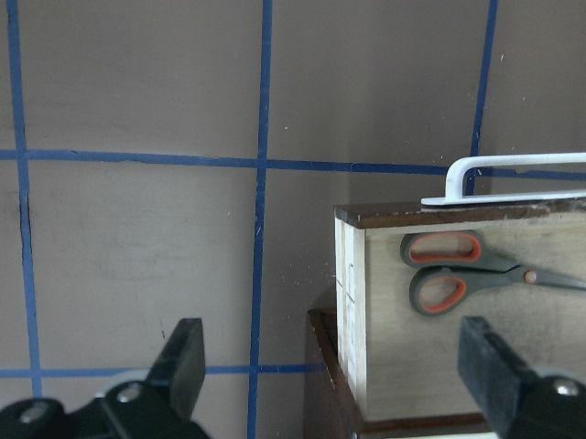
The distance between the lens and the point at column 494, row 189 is 50 cm.
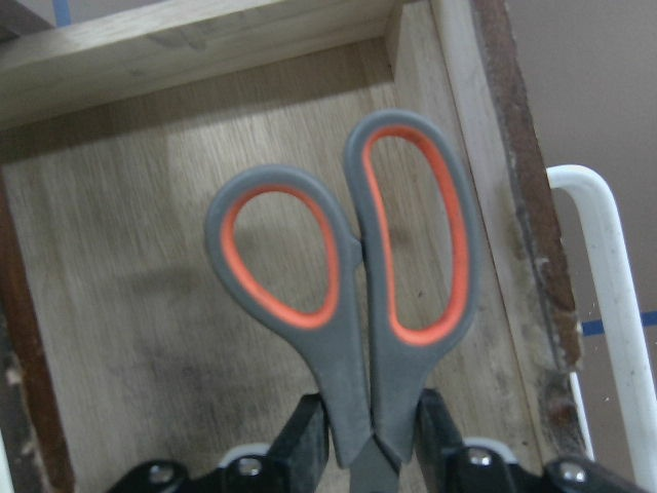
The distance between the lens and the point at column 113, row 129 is 19 cm.
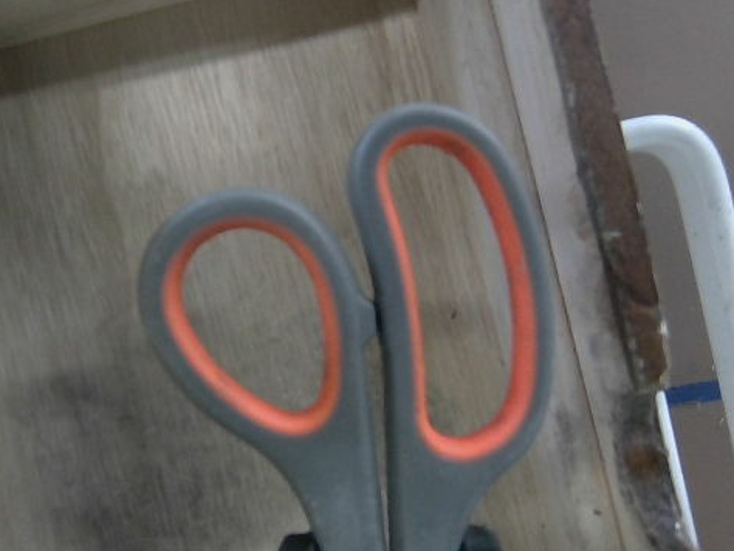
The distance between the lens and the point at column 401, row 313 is 14 cm.
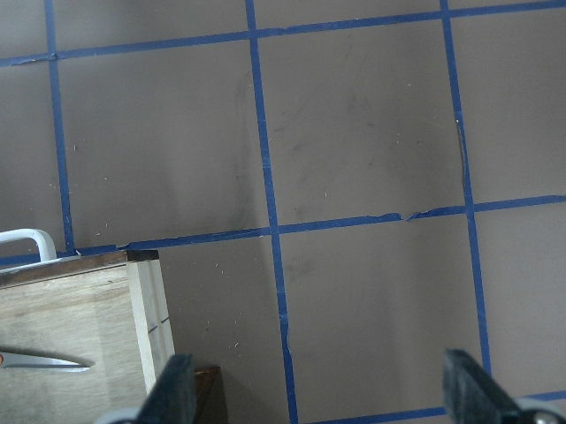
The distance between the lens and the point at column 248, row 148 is 49 cm.
